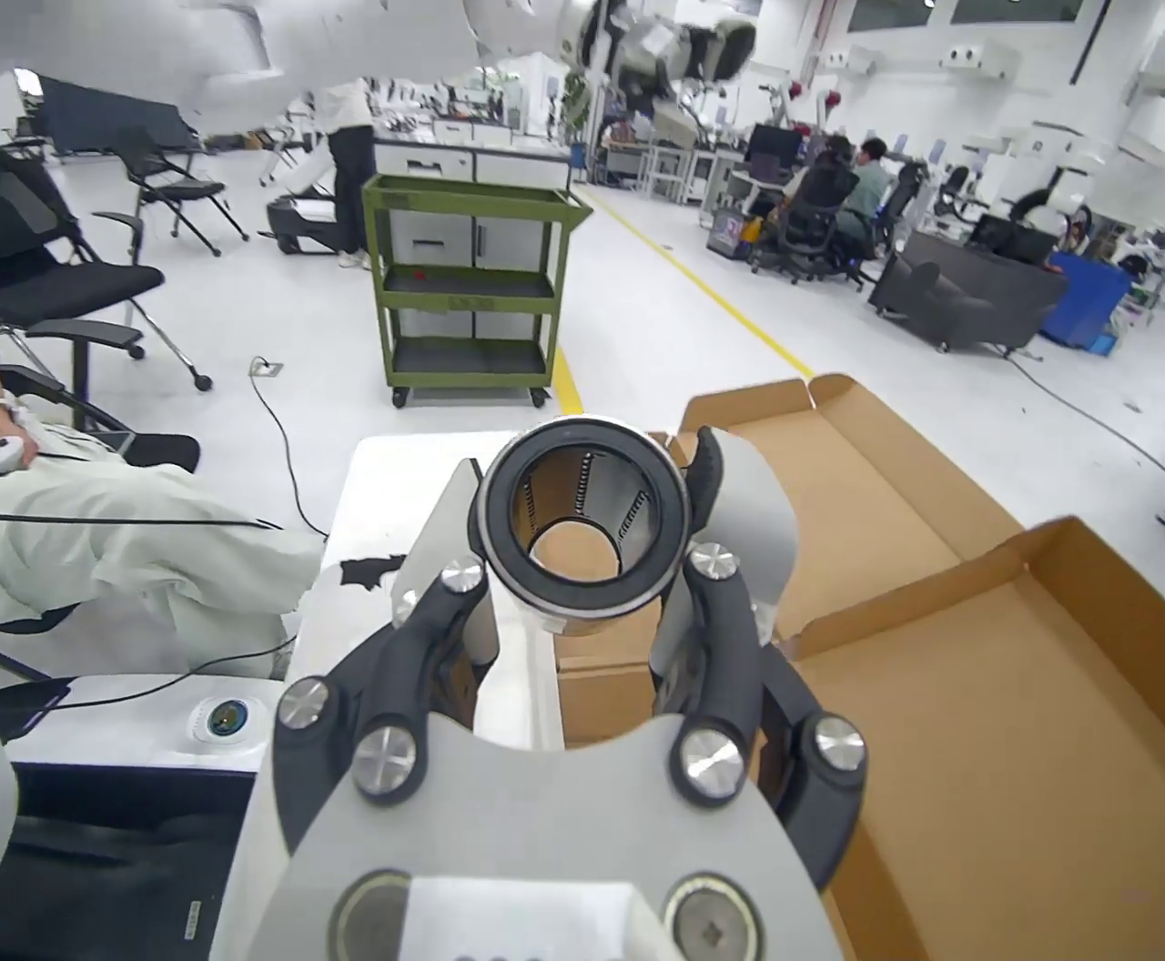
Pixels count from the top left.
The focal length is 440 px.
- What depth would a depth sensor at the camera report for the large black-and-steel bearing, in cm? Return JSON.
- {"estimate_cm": 11.6}
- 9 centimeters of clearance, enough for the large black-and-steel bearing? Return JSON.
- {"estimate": true}
